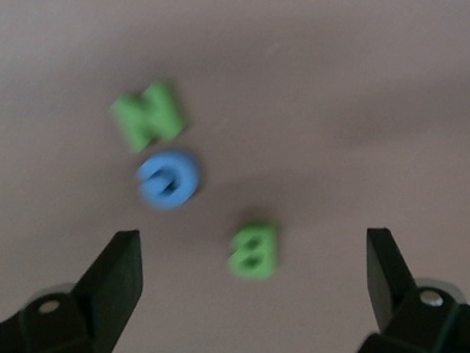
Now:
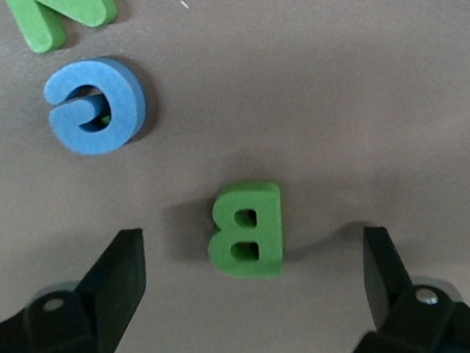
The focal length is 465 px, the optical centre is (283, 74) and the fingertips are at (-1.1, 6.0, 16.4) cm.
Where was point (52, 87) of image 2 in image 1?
[142, 171]
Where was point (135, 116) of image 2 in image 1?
[192, 187]
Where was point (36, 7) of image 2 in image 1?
[135, 127]
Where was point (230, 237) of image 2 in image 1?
[241, 256]
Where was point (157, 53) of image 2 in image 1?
[207, 151]
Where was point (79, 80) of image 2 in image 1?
[158, 166]
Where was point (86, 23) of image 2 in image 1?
[166, 135]
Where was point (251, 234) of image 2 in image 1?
[254, 254]
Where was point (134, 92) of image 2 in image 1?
[191, 172]
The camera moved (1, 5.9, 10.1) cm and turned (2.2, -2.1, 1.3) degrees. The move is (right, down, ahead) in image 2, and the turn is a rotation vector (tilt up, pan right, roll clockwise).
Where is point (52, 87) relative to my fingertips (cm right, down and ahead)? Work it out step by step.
Match in image 1: (142, 171)
Lens distortion: small
With the camera's turn undone = (142, 171) rotated by (-2.2, 2.1, -1.3) degrees = (162, 192)
Disparity in x = 162 - 52 = 110 px
Pixels from centre = 162 - 283 = -121 px
Depth = (focal length * move right - pixels from centre * move ahead) / disparity = (465 * 1 - (-121) * 10.1) / 110 = (465 - (-1222.1)) / 110 = 1687.1 / 110 = 15.3 cm
Right of the camera = (x - centre x) * depth / focal length = (52 - 283) * 15.3 / 465 = -7.6 cm
Down from the camera = (y - centre y) * depth / focal length = (87 - 74) * 15.3 / 465 = 0.4 cm
From the fingertips = (right, down, depth) - fingertips = (-7.6, 0.4, 15.3) - (-1.1, 6.0, 16.4) = (-6.5, -5.6, -1.1) cm
Is that point where the fingertips would close? no
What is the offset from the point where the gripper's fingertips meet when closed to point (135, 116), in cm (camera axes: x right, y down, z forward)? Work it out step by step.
Match in image 1: (192, 187)
Lens distortion: small
With the camera's turn undone = (192, 187) rotated by (-2.2, 2.1, -1.3) degrees = (212, 207)
Disparity in y = 207 - 116 = 91 px
Pixels from centre = 207 - 74 = 133 px
Depth = (focal length * move down - pixels from centre * move ahead) / disparity = (465 * 5.9 - 133 * 10.1) / 91 = (2743.5 - 1343.3) / 91 = 1400.2 / 91 = 15.4 cm
Right of the camera = (x - centre x) * depth / focal length = (135 - 283) * 15.4 / 465 = -4.9 cm
Down from the camera = (y - centre y) * depth / focal length = (116 - 74) * 15.4 / 465 = 1.4 cm
From the fingertips = (right, down, depth) - fingertips = (-4.9, 1.4, 15.4) - (-1.1, 6.0, 16.4) = (-3.8, -4.6, -1.0) cm
Is that point where the fingertips would close? no
